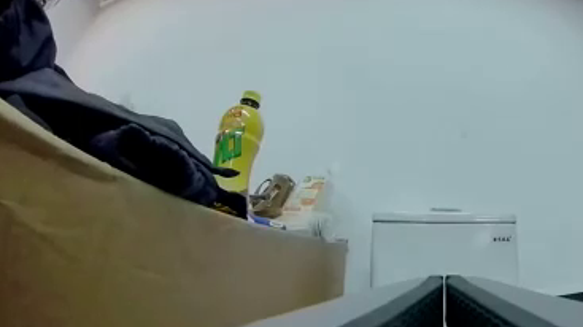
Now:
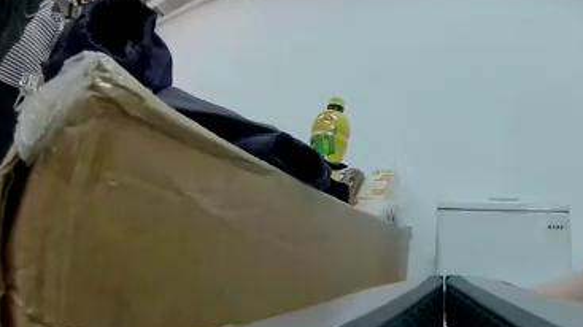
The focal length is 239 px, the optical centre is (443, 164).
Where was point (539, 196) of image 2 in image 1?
[485, 205]
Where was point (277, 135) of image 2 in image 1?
[126, 129]
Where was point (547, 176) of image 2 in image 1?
[493, 185]
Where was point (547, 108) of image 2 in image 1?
[494, 115]
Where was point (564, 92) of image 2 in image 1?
[513, 100]
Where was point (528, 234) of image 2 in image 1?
[471, 248]
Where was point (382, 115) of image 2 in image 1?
[319, 116]
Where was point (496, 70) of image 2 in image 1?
[444, 75]
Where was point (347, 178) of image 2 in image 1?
[270, 186]
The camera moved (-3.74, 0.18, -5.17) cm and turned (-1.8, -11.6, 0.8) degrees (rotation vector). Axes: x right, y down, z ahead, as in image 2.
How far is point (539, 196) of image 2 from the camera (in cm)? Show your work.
In image 1: (485, 205)
Lens distortion: small
With the camera's turn undone = (485, 205) rotated by (1.8, 11.6, -0.8) degrees = (538, 198)
Disparity in y = 198 - 196 = 2 px, too small to triangulate
Depth ≈ 82.7 cm
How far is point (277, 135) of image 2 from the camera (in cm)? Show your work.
In image 1: (126, 129)
Lens distortion: too large to triangulate
Depth ≈ 15.8 cm
